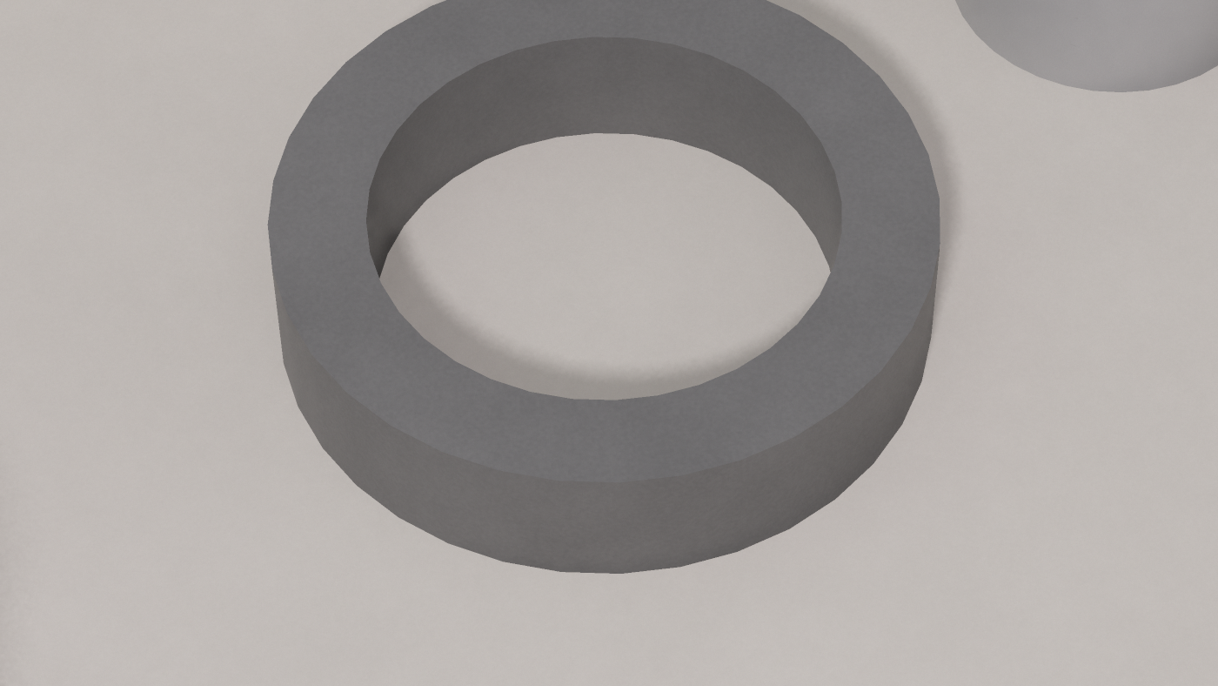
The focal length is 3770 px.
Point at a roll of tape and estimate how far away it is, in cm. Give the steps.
Pixel: (605, 454)
Edges: (274, 286), (935, 286)
Size in the image = 935 − 274 = 661 px
Real size ≈ 10.4 cm
Depth = focal length × real size ÷ size in the image = 3770 × 10.4 ÷ 661 = 59.3 cm
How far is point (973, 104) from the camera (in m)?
0.649
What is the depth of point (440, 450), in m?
0.573
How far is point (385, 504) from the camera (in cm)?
59.5
